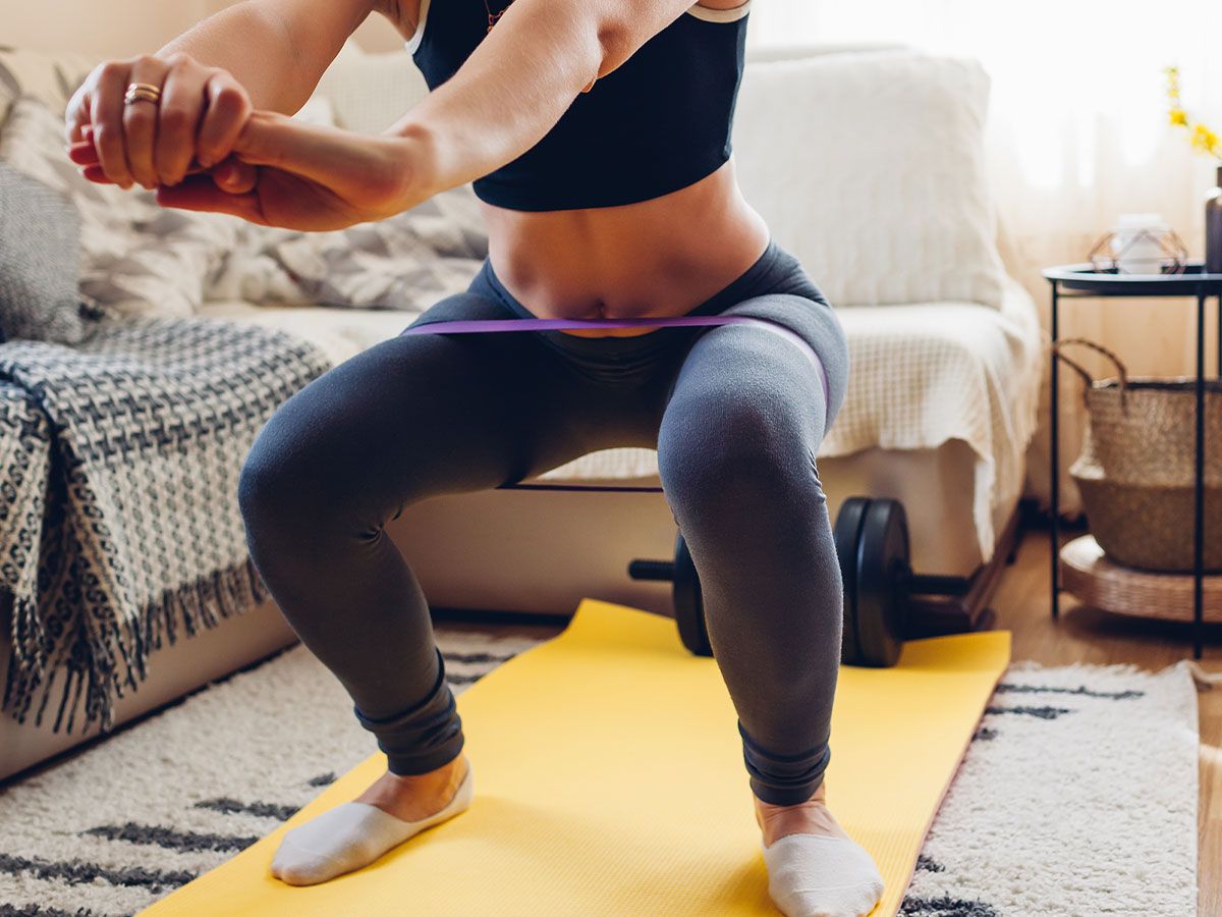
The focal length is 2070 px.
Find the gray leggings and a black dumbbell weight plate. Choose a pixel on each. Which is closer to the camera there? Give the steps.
Gray leggings: at (548, 423), depth ≈ 193.8 cm
Black dumbbell weight plate: at (881, 583), depth ≈ 238.5 cm
Comparison: 193.8 < 238.5
Closer to the camera: gray leggings
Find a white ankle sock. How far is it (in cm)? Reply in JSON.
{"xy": [352, 838], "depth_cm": 193.2}
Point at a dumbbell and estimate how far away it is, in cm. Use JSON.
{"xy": [861, 577], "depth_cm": 239.1}
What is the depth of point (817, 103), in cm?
291.3
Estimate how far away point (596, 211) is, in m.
1.893
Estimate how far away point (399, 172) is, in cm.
144.1
